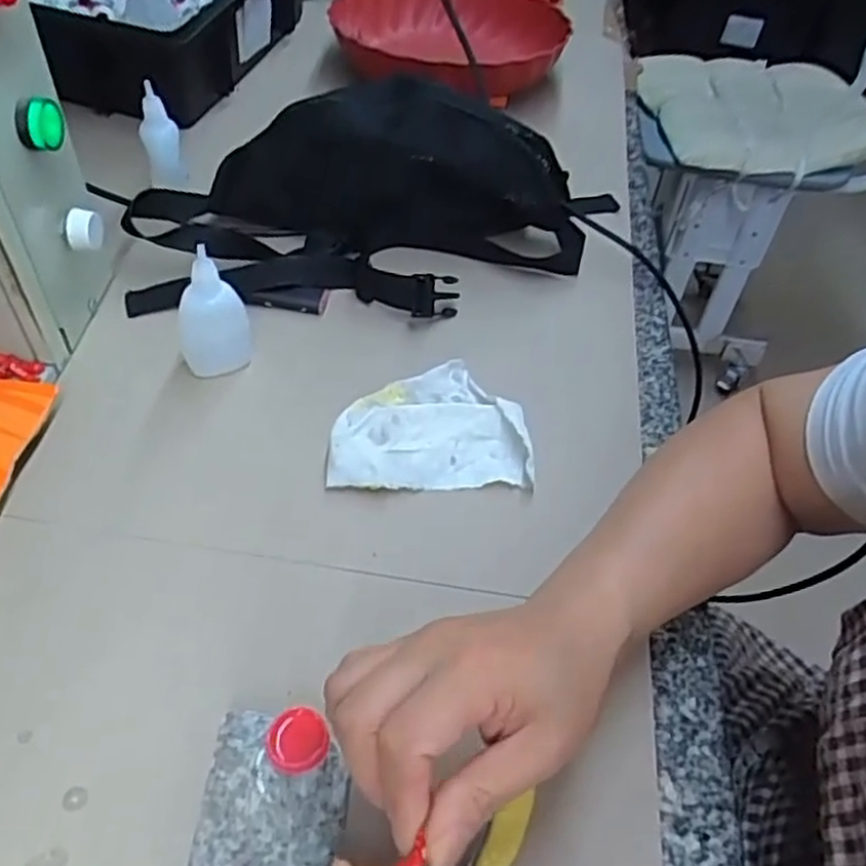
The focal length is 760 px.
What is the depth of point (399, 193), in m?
0.523
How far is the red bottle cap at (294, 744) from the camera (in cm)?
33.5
